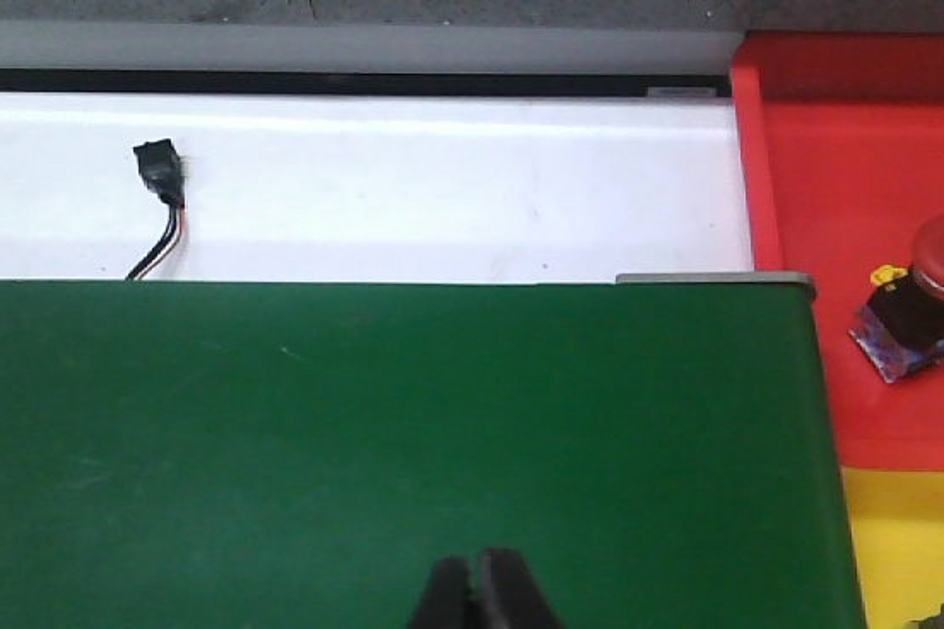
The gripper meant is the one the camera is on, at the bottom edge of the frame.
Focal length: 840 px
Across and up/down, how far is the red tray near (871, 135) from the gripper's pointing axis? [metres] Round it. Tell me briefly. Go 0.21 metres right and 0.04 metres up.
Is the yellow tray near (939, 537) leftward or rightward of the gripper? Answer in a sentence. To line up with the yellow tray near (939, 537), the gripper must shift right.
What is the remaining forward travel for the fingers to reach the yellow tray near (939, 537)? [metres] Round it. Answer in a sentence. For the fingertips to be even with the yellow tray near (939, 537), the arm must advance 0.21 metres.
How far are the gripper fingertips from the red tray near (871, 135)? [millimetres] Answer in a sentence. The red tray near (871, 135) lies roughly 435 millimetres from the fingertips.
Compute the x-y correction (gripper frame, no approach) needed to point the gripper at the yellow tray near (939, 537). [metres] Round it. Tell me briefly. Move the gripper 0.19 metres right and 0.11 metres down.
